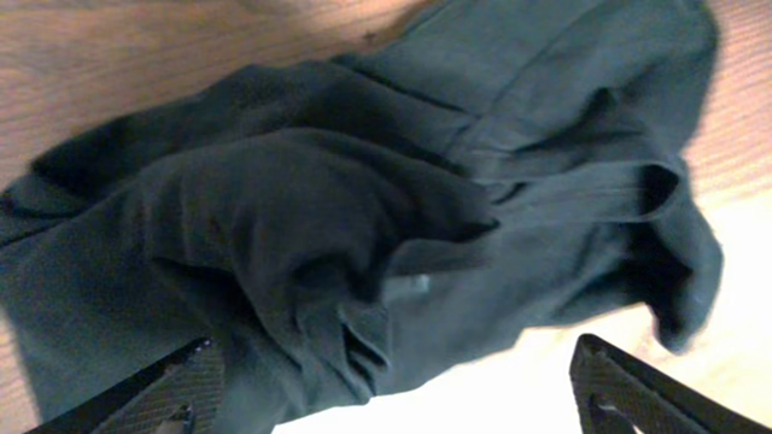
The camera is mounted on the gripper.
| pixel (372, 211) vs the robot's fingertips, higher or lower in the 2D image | higher |
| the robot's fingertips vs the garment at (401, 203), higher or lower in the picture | lower |
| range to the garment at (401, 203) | 13.4 cm |
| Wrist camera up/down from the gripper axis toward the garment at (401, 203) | up |
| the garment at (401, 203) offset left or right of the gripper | right 0.5 cm |
